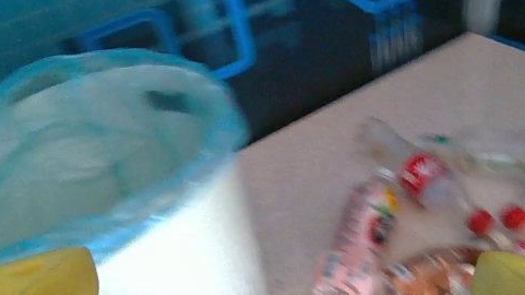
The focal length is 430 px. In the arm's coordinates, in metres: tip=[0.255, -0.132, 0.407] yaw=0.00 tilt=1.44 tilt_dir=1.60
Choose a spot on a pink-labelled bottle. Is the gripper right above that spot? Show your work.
Pink-labelled bottle: at (347, 270)
Where the gripper would land: below the picture
Gap right in the picture ≈ 0.017 m
Gap up in the picture ≈ 0.230 m
Picture right, in the arm's axes = (cos(yaw), sin(yaw)) = (cos(0.00), sin(0.00)) = (1.000, 0.000)
Picture up, in the arm's axes = (-sin(yaw), cos(yaw)) = (0.000, 1.000)
Move = gap right × picture right + gap up × picture up = 0.017 × (1.000, 0.000) + 0.230 × (0.000, 1.000) = (0.017, 0.230) m
Target = tip + move = (0.255, -0.132) + (0.017, 0.230) = (0.272, 0.098) m
Distance to move = √(0.017² + 0.230²) = 0.231 m
Lined up (within 0.02 m)? 0.231 ≥ 0.02, so no
